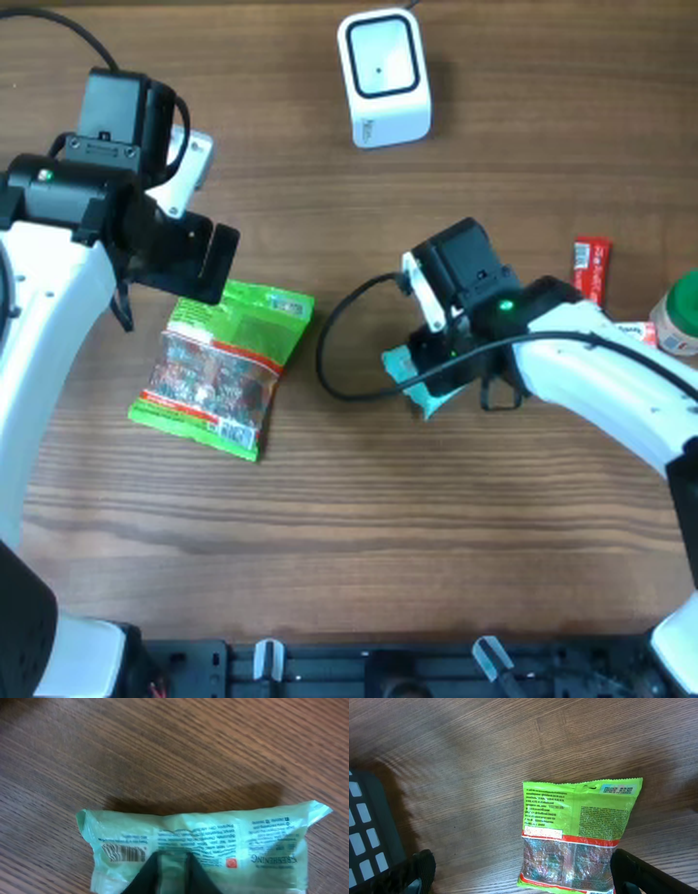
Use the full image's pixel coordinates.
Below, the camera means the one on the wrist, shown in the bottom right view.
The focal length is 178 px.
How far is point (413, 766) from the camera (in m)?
0.274
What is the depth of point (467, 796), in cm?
26.8
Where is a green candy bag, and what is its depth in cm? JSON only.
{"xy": [578, 833], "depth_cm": 22.2}
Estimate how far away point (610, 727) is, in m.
0.230
